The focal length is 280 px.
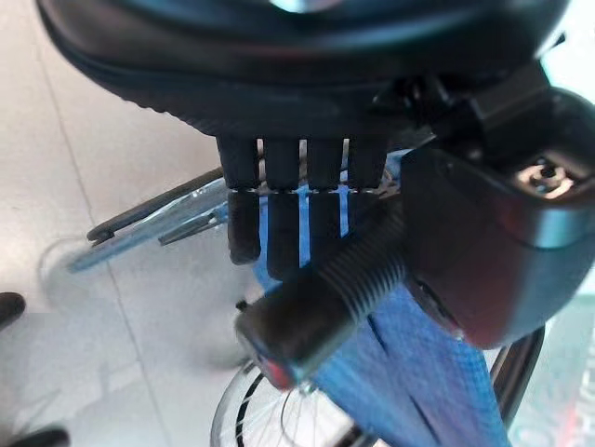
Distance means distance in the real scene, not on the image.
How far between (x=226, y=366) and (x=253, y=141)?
32.11 inches

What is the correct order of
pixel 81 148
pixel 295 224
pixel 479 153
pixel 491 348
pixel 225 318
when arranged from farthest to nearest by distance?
pixel 225 318, pixel 81 148, pixel 295 224, pixel 491 348, pixel 479 153

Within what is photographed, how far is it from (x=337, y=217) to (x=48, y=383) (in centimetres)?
76.3

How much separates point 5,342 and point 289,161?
2.456 ft

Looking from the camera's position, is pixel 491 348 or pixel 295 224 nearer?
pixel 491 348

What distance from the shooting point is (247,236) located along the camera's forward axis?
13.3 cm

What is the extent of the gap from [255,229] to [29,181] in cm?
69.9

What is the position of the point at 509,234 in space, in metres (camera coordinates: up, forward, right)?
(0.000, 0.049, 0.035)

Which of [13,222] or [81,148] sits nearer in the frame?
[13,222]

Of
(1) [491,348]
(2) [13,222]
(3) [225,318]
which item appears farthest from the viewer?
(3) [225,318]

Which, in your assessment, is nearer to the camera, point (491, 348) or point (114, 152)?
point (491, 348)

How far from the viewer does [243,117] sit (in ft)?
0.224

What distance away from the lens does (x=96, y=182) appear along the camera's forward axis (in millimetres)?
632

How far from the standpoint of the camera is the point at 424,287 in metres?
0.084

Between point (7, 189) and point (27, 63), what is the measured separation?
0.866 feet

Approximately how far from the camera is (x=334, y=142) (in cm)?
11.1

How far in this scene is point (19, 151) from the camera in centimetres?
55.6

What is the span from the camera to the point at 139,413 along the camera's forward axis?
25.76 inches

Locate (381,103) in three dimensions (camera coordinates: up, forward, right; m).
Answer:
(0.027, 0.060, 0.015)

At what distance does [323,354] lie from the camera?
8.5 cm

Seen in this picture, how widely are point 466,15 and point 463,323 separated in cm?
6.4

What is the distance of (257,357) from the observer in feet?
0.281

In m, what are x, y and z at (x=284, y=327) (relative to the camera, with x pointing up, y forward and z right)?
(-0.028, 0.083, -0.008)
